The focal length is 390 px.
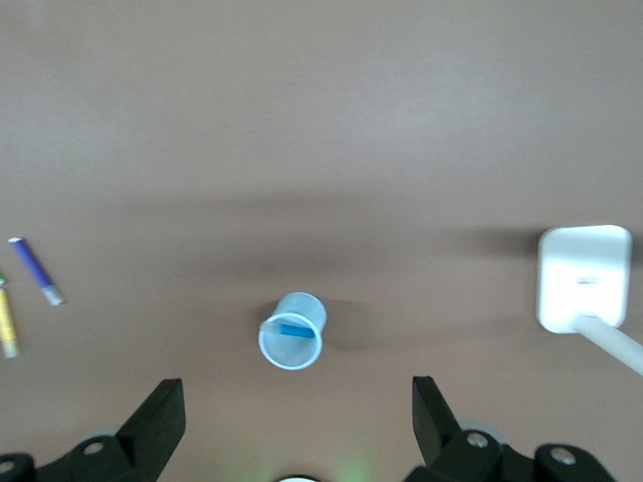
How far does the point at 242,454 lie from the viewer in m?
0.731

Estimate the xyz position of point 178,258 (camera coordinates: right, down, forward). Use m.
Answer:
(-0.244, 0.027, 0.650)

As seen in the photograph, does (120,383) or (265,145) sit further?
(120,383)

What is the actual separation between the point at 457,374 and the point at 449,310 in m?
0.116

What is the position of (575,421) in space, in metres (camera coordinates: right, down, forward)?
(0.428, 0.305, 0.656)

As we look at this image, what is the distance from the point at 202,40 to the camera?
56.7 centimetres

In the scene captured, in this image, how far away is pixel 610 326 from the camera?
54.0cm

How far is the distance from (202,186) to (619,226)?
2.097ft

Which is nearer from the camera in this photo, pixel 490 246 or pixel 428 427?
pixel 428 427

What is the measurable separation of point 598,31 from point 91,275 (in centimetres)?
85.9

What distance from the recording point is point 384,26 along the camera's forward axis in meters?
0.541

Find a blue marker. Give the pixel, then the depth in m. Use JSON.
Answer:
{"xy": [295, 327], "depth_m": 0.611}

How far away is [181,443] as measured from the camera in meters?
0.738

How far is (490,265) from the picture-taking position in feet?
1.990

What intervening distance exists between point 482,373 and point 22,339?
83.0cm

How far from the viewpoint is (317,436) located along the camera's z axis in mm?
707

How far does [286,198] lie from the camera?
0.611 m
